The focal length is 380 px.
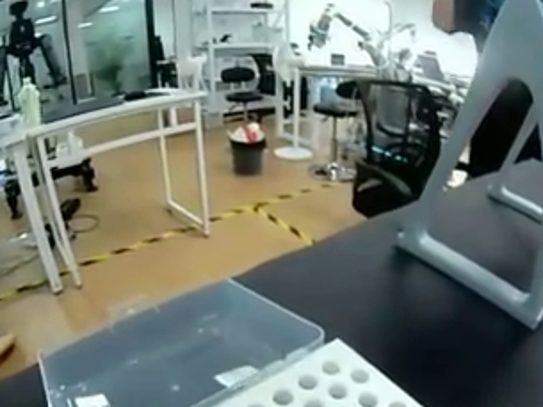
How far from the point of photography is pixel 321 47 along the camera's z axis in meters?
3.08

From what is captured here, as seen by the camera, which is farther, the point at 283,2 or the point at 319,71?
the point at 283,2

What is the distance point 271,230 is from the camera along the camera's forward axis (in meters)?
2.02

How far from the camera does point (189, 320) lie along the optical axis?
0.23 m

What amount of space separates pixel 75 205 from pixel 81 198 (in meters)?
0.22

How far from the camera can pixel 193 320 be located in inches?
8.96

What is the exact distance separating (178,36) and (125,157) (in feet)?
7.02

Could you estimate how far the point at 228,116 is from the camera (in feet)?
14.92

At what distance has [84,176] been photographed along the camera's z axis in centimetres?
258.9

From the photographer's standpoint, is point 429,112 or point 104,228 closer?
point 429,112

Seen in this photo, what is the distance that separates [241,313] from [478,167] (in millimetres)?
1563

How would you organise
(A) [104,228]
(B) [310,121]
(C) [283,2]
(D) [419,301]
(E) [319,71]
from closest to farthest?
(D) [419,301]
(A) [104,228]
(E) [319,71]
(B) [310,121]
(C) [283,2]

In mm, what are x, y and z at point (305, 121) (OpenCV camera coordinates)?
(366, -893, 4018)

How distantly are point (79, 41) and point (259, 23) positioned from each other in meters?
2.52

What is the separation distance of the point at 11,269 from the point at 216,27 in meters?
3.83

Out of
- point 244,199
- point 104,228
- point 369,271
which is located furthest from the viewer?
point 244,199

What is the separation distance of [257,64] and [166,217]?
3118 millimetres

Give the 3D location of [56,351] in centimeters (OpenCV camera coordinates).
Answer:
(-12.5, 8.0, 18.1)

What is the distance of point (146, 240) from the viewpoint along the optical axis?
1.91 metres

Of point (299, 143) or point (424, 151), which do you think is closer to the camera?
point (424, 151)

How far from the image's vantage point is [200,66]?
1.61 metres

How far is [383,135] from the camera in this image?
4.969ft

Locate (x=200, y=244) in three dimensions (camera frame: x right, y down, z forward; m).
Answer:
(-0.356, 0.202, 1.874)
